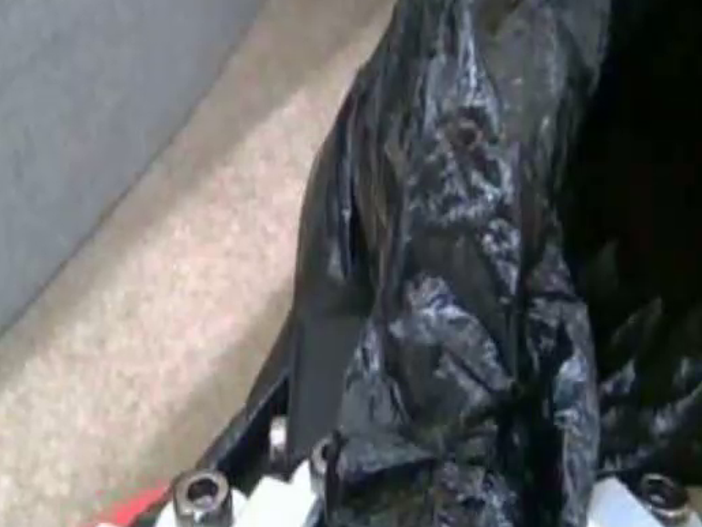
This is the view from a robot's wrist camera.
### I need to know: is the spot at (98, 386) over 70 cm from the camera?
No.

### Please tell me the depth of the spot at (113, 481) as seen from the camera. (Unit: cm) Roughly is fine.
The depth is 39 cm.

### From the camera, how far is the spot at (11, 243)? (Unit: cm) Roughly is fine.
Roughly 43 cm from the viewpoint.

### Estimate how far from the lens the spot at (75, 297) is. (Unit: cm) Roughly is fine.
It's about 46 cm away.

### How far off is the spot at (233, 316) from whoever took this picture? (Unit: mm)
That's 466 mm.

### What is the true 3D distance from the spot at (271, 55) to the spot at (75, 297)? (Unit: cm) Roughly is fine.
29 cm or so.

